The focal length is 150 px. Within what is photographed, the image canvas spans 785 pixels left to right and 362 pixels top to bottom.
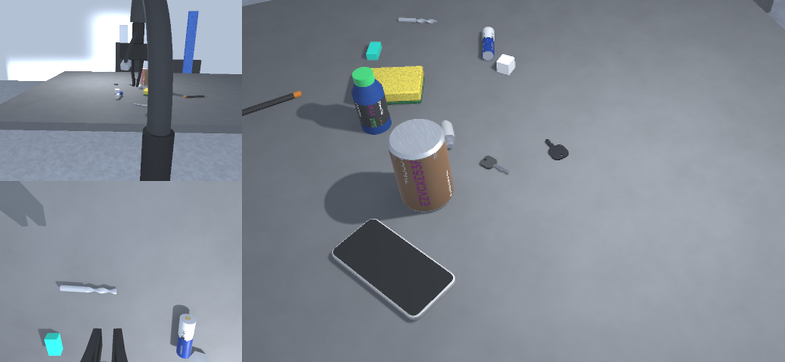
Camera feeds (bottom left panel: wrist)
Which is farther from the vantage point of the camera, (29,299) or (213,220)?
(29,299)

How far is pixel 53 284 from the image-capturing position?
19.3cm

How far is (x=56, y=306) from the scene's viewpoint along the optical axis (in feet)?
0.680

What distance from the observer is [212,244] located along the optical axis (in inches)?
6.89

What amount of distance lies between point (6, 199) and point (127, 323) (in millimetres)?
210

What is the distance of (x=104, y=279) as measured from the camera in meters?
0.191

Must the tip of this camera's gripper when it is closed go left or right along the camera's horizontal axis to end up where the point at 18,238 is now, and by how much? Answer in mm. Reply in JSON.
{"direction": "left", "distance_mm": 105}

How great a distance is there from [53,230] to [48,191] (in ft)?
0.126

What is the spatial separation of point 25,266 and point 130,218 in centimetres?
13.8

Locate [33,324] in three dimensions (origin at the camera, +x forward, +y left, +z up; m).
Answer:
(0.220, 0.130, -0.079)

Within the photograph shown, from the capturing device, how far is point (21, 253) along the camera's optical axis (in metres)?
0.175

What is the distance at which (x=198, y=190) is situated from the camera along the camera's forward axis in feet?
0.496

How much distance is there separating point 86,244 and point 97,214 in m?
0.035

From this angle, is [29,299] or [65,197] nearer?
[65,197]

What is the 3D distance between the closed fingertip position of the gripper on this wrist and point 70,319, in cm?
11.8

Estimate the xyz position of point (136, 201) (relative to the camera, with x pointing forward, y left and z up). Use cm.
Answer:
(15.4, -1.6, 7.3)

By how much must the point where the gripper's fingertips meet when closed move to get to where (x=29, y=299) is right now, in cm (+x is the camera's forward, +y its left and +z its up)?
(8.2, 11.3, 1.5)

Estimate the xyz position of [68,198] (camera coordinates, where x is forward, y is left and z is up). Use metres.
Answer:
(0.152, 0.053, 0.075)

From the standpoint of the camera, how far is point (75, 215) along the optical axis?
0.158 m

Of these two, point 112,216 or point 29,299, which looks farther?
point 29,299

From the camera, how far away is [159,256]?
0.180m

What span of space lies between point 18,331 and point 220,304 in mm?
299

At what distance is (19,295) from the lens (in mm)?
198

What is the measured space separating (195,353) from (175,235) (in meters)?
0.203
